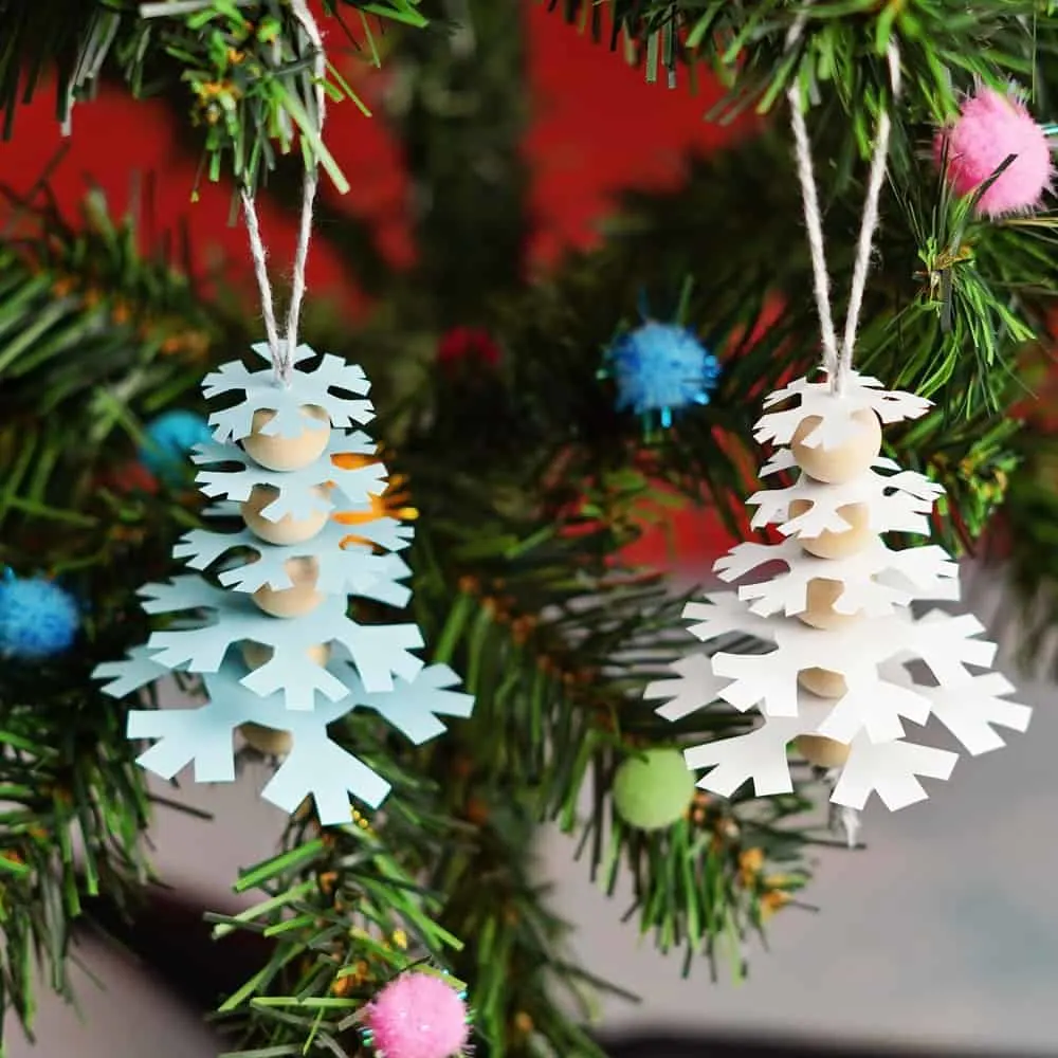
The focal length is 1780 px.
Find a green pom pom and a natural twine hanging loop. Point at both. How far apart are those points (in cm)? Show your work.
Green pom pom: pixel (653, 789), depth: about 38.3 cm
Natural twine hanging loop: pixel (815, 220), depth: about 32.4 cm
Difference across the image: about 11.5 cm
Depth difference = 38.3 - 32.4 = 5.9 cm
Total distance = sqrt(difference across the image^2 + depth difference^2) = sqrt(11.5^2 + 5.9^2) = 12.9 cm
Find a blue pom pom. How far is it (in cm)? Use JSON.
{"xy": [661, 370], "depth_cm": 41.0}
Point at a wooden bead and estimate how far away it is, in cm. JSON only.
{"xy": [842, 454], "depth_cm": 33.4}
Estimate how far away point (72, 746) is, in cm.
38.1
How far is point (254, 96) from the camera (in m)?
0.313
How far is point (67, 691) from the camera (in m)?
0.390
